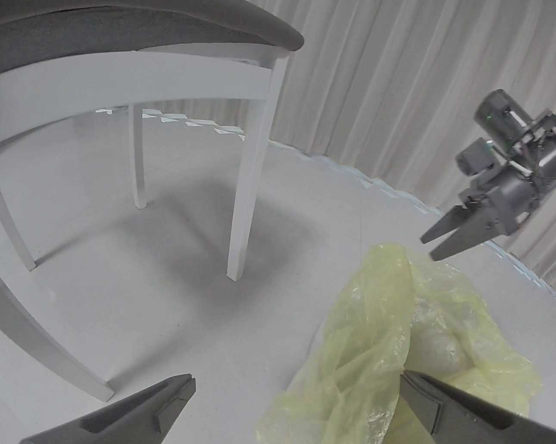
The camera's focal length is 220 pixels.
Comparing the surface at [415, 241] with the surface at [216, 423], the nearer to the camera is the surface at [216, 423].
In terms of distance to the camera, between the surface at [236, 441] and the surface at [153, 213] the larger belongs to the surface at [153, 213].
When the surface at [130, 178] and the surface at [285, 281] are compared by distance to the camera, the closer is the surface at [285, 281].
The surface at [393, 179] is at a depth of 122.3 centimetres.
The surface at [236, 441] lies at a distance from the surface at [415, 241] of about 93.7 centimetres.
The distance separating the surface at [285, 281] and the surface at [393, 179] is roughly 105.2 centimetres.
